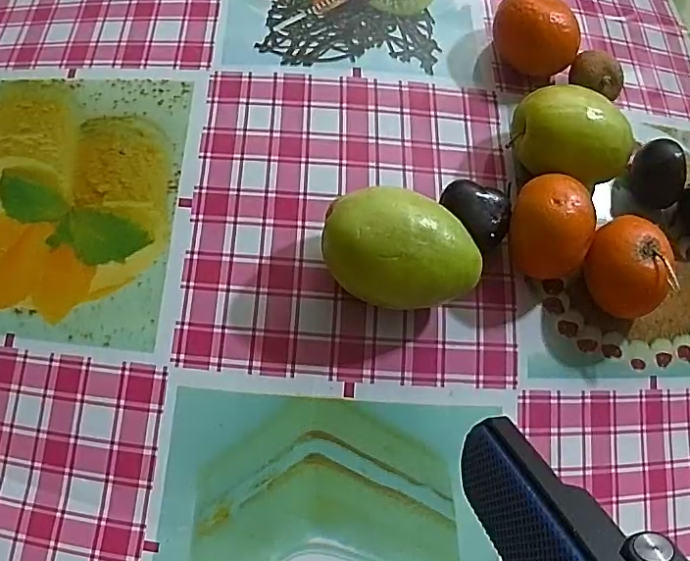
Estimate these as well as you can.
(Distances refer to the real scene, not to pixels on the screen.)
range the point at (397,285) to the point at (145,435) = 3.8 inches
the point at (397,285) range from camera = 7.5 inches
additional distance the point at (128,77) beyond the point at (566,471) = 1.3 inches
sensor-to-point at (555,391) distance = 8.3 inches
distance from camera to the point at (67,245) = 8.2 inches
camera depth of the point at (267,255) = 8.5 inches
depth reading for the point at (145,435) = 7.5 inches
